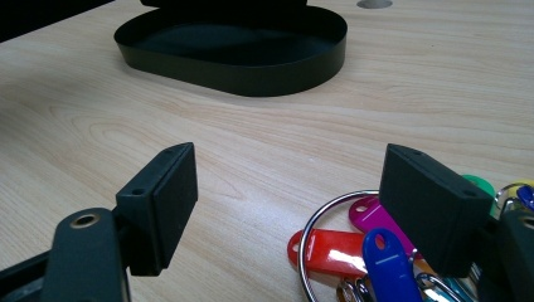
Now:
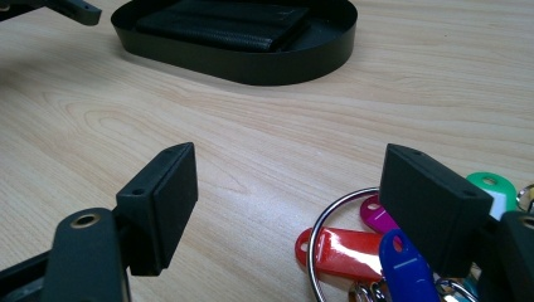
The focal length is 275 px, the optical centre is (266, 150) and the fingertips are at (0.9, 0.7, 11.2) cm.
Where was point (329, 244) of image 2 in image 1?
[318, 244]
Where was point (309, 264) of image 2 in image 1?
[299, 263]
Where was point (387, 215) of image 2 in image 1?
[374, 217]
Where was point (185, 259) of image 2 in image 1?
[184, 261]
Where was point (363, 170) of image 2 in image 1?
[352, 175]
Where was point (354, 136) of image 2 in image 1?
[344, 143]
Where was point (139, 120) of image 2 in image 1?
[141, 131]
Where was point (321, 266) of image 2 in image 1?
[310, 265]
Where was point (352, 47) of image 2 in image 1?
[343, 58]
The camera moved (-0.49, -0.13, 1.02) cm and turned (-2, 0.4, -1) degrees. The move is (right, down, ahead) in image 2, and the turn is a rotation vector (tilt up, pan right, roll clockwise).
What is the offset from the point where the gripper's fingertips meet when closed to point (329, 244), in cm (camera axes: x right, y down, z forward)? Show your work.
In image 1: (318, 244)
Lens distortion: small
With the camera's turn undone = (318, 244) rotated by (2, -0.4, 1) degrees = (314, 234)
Shift in x = 314 - 329 = -15 px
Pixels from centre = 314 - 266 = 48 px
Depth = (focal length × move right - pixels from centre × move ahead) / shift = (275 × (-0.49) - 48 × 1.02) / (-15) = (-134.75 - 48.96) / (-15) = -183.71 / (-15) = 12.2 cm
Right of the camera = (x - centre x) × depth / focal length = (329 - 266) × 12.2 / 275 = 2.8 cm
Down from the camera = (y - centre y) × depth / focal length = (244 - 150) × 12.2 / 275 = 4.2 cm
From the fingertips = (right, down, depth) - fingertips = (2.8, 4.2, 12.2) - (0.9, 0.7, 11.2) = (1.9, 3.5, 1.0) cm
Is that point where the fingertips would close? no
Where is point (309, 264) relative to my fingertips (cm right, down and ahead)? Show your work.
In image 1: (299, 263)
Lens distortion: small
With the camera's turn undone = (299, 263) rotated by (2, -0.4, 1) degrees = (295, 252)
Shift in x = 295 - 309 = -14 px
Pixels from centre = 295 - 266 = 29 px
Depth = (focal length × move right - pixels from centre × move ahead) / shift = (275 × (-0.49) - 29 × 1.02) / (-14) = (-134.75 - 29.58) / (-14) = -164.33 / (-14) = 11.7 cm
Right of the camera = (x - centre x) × depth / focal length = (309 - 266) × 11.7 / 275 = 1.8 cm
Down from the camera = (y - centre y) × depth / focal length = (264 - 150) × 11.7 / 275 = 4.9 cm
From the fingertips = (right, down, depth) - fingertips = (1.8, 4.9, 11.7) - (0.9, 0.7, 11.2) = (0.9, 4.2, 0.5) cm
Is that point where the fingertips would close? no
